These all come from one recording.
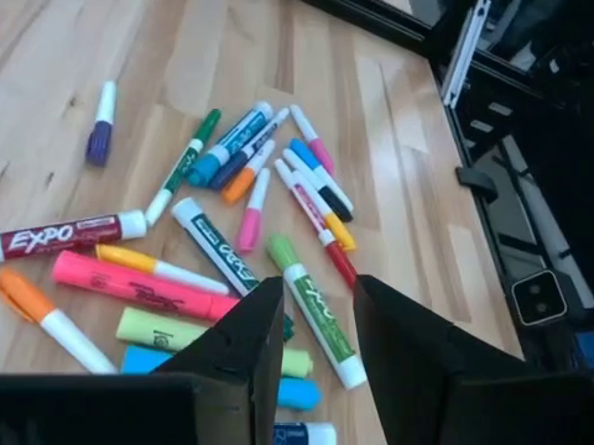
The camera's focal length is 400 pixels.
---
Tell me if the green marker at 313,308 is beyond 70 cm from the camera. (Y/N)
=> N.
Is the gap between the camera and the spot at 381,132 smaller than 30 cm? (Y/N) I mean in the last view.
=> N.
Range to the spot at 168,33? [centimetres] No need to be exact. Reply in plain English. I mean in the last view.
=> I'd say 40 cm.
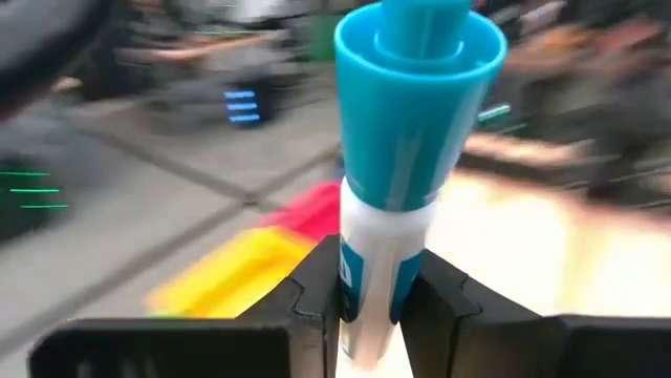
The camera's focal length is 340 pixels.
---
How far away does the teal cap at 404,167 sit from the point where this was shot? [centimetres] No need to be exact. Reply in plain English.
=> Close to 5 cm.
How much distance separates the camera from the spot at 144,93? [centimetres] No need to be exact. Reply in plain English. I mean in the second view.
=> Close to 360 cm.
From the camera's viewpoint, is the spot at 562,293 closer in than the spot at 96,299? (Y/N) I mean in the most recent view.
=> Y.
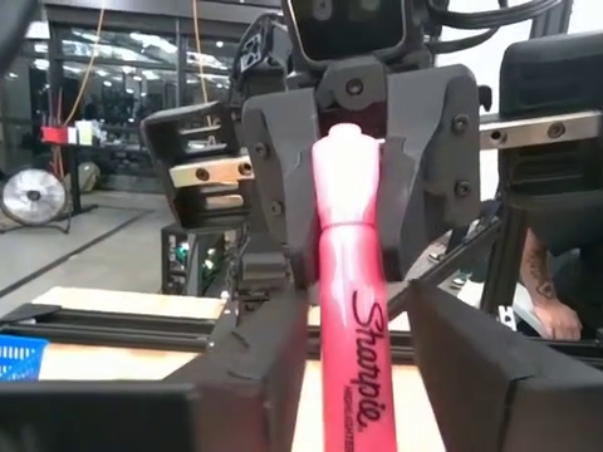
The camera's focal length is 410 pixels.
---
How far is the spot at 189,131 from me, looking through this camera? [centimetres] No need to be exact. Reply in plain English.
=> Maybe 19 cm.
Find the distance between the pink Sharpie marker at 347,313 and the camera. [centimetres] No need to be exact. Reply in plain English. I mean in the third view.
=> Around 9 cm.
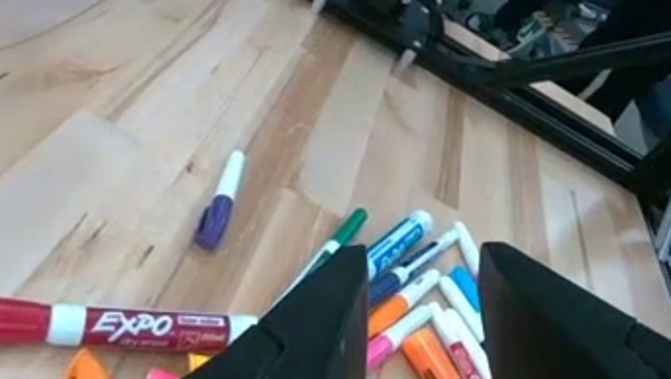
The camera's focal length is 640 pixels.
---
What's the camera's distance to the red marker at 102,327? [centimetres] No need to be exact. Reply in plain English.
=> Its depth is about 28 cm.
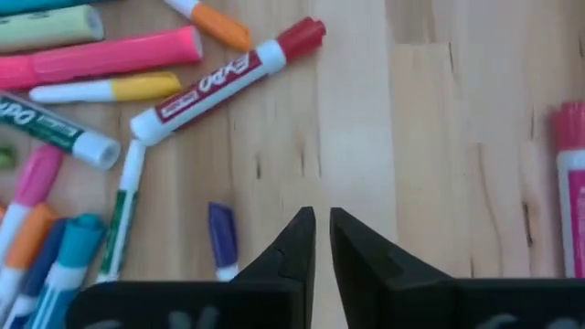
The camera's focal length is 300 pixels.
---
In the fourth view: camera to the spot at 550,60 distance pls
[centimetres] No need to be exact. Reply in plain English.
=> It's roughly 65 cm from the lens.
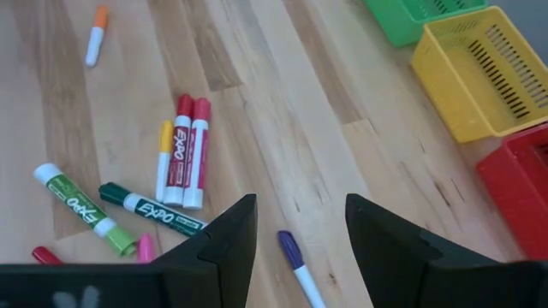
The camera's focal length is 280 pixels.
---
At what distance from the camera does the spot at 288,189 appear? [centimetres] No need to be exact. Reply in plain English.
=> 30 cm, roughly.
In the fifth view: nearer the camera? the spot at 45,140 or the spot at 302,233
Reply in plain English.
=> It looks like the spot at 302,233 is nearer.
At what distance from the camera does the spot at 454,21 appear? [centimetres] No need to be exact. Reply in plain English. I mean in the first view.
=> 59 cm from the camera.
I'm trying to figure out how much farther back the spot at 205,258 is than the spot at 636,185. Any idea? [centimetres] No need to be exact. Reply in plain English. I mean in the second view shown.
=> The gap is 133 cm.
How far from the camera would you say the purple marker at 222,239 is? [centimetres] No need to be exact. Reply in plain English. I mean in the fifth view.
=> 17 cm, roughly.
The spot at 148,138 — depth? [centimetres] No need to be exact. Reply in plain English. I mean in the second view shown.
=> Depth: 358 cm.
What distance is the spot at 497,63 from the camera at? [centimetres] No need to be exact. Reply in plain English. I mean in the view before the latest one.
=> Approximately 18 cm.
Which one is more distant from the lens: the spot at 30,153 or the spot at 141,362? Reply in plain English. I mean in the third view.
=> That would be the spot at 30,153.
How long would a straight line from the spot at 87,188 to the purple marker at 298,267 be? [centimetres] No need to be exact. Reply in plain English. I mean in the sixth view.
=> Best guess: 22 cm.
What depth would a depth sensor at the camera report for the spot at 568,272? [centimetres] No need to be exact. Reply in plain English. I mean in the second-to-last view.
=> It's about 17 cm away.
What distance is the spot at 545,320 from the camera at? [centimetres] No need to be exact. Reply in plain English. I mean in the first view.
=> Roughly 36 cm from the viewpoint.
